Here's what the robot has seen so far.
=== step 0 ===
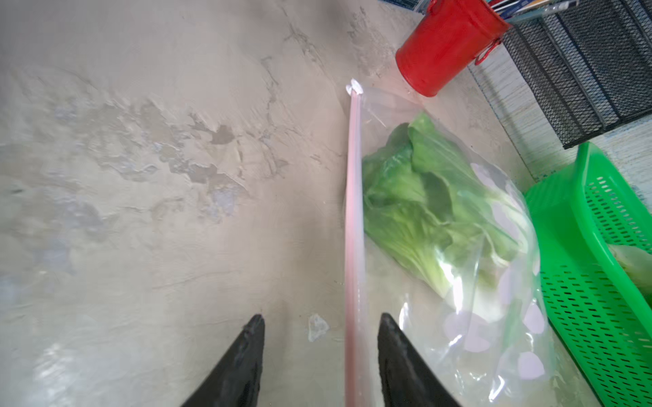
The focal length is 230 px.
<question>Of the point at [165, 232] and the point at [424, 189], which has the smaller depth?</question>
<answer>It's the point at [165, 232].</answer>
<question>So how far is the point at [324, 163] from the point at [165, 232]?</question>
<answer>Approximately 5.4 in.</answer>
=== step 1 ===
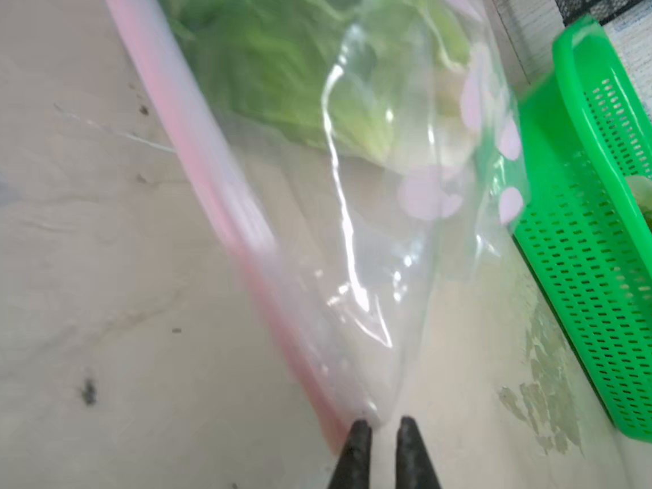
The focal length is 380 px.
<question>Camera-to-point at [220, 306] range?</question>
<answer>Approximately 6.1 in.</answer>
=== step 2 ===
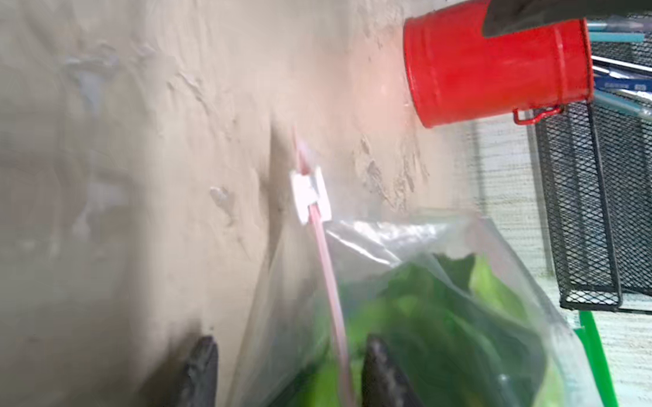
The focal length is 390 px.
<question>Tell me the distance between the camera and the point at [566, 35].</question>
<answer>It's 10.3 in away.</answer>
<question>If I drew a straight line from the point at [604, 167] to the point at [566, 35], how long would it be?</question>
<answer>12.0 in or so.</answer>
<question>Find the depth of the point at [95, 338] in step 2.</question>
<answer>I'd say 3.3 in.</answer>
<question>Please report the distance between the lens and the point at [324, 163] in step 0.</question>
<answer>8.7 in, roughly.</answer>
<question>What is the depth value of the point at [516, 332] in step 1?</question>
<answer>It's 11.0 in away.</answer>
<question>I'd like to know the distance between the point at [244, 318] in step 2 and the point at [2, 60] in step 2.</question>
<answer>Somewhere around 3.5 in.</answer>
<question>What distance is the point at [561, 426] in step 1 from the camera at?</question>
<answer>About 11.1 in from the camera.</answer>
